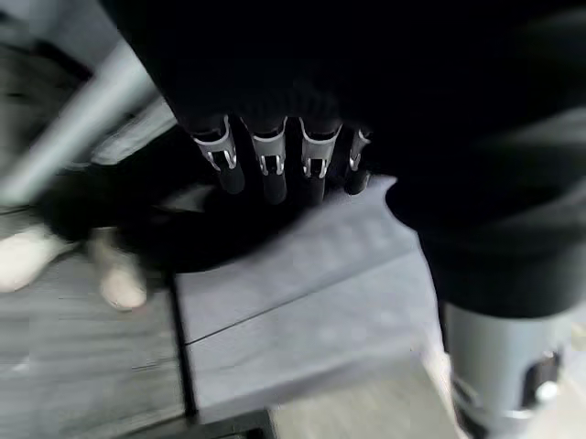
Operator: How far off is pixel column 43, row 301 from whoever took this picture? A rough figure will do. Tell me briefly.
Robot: 63 centimetres or so.
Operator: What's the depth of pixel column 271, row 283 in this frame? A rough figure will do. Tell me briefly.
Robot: Roughly 77 centimetres from the viewpoint.
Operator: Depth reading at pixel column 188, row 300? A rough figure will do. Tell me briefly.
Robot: It's 84 centimetres away.
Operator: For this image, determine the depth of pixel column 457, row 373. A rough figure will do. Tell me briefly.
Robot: It's 9 centimetres away.
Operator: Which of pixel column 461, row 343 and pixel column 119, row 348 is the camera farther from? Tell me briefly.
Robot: Pixel column 119, row 348 sits farther back.
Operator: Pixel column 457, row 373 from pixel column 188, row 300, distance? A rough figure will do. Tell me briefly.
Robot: Around 85 centimetres, point to point.
